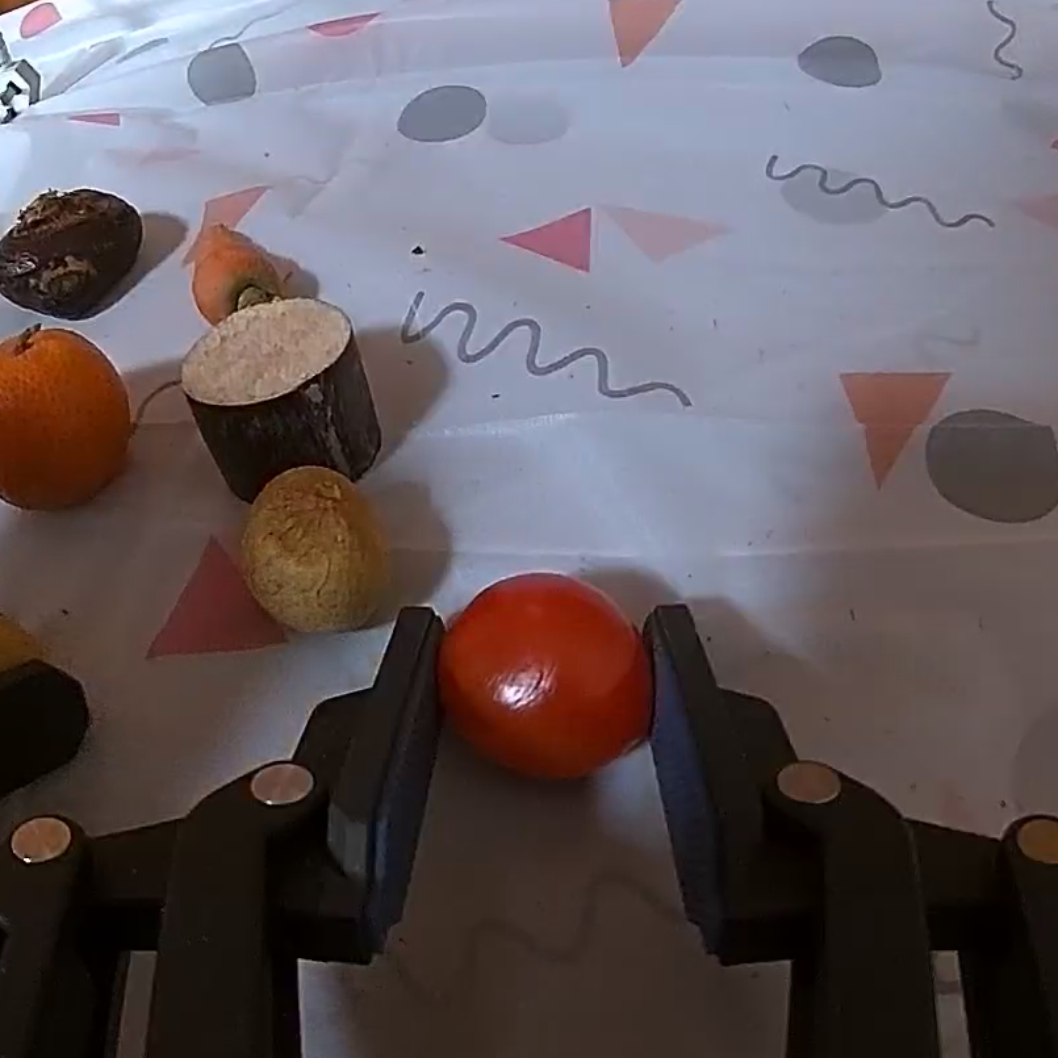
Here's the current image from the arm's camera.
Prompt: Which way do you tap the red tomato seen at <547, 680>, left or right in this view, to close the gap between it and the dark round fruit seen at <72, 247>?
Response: left

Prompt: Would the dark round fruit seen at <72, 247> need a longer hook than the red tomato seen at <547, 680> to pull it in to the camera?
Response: yes

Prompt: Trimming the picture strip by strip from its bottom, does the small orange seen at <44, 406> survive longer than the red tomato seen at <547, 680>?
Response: yes

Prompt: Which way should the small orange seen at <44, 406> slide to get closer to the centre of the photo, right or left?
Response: right

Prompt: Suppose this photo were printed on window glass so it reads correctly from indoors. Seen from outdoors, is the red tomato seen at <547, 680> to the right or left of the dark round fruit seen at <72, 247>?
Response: left

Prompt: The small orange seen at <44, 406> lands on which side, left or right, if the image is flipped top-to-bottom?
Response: left

